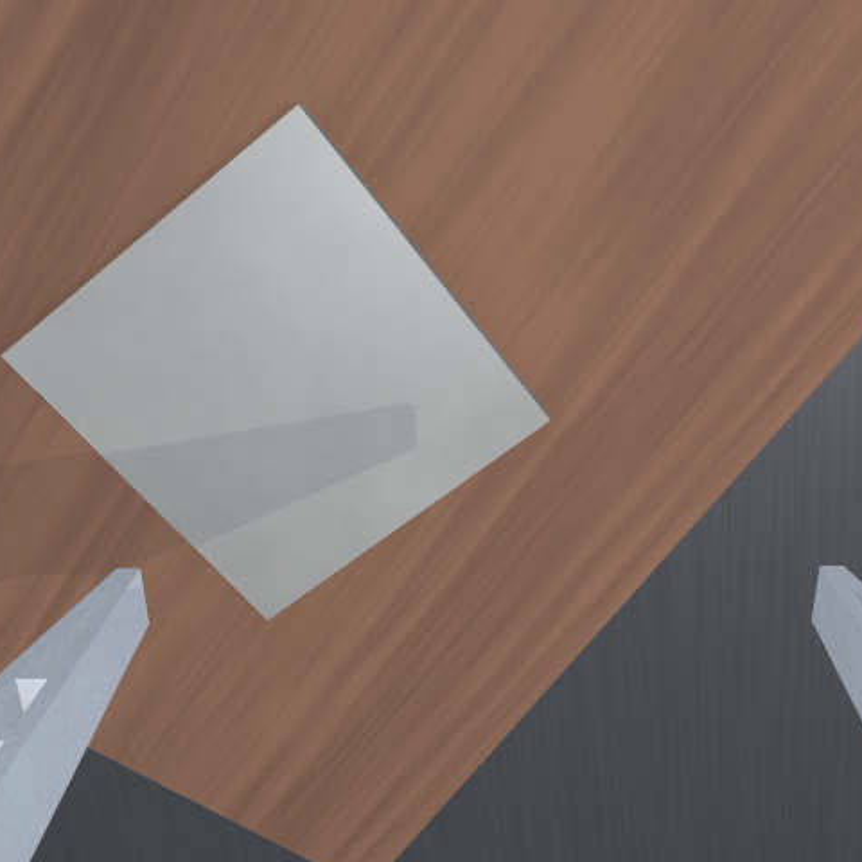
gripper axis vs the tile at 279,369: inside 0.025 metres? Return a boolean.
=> false
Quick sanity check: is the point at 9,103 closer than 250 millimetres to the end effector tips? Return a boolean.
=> true
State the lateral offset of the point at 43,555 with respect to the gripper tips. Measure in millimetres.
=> left: 123 millimetres
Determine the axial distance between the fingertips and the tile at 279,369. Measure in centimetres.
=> 10.9 centimetres
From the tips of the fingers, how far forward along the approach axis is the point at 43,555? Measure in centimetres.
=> 11.2 centimetres
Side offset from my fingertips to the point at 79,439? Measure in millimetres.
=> left: 108 millimetres
